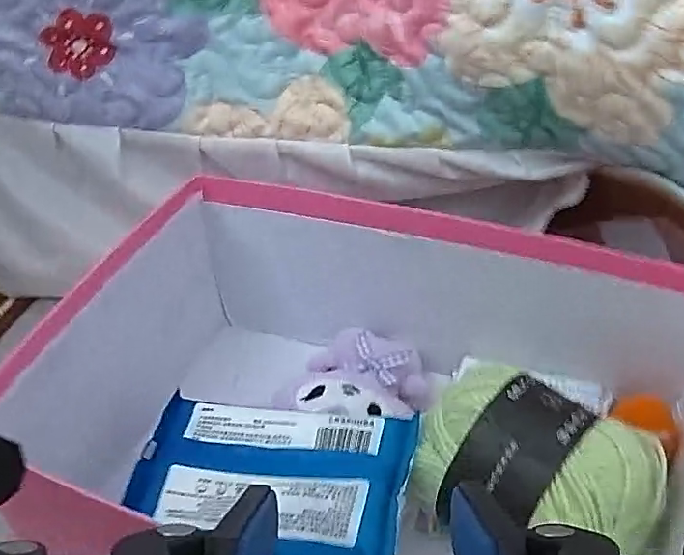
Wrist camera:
How much distance separates the camera from the spot at pixel x=481, y=202 (inches)?
=> 16.4
Range to the spot at pixel x=146, y=251 (inches)?
=> 14.3
Say the depth of the spot at pixel x=313, y=258. In inches, please.
=> 15.6
Of the two, the spot at pixel x=302, y=75 and the spot at pixel x=482, y=398, which is closest to the camera?
=> spot at pixel x=482, y=398
Report the point-to-point distance between the spot at pixel x=481, y=202 and the spot at pixel x=185, y=202. In inches, please.
=> 6.7
Give me the range from the camera to the spot at pixel x=604, y=367. In inches, please.
=> 14.1
Can you tell how far the spot at pixel x=185, y=202 is from the camera (inches)?
=> 15.3
In three-dimensional space, how far apart are the spot at pixel x=604, y=367 and the spot at pixel x=146, y=251 (inches)?
=> 9.7
